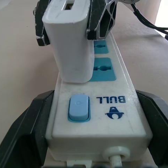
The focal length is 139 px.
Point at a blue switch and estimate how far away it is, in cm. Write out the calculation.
Location: (79, 108)
Opposite edges: (68, 107), (89, 107)
Apparent size = 89 − 68 = 21 px
True size ≈ 1.2 cm
Depth = focal length × true size ÷ apparent size = 139 × 1.2 ÷ 21 = 7.9 cm
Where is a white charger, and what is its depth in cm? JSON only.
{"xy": [71, 45], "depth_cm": 7.4}
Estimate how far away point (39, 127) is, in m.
0.065
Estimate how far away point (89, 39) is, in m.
0.072
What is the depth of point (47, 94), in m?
0.092
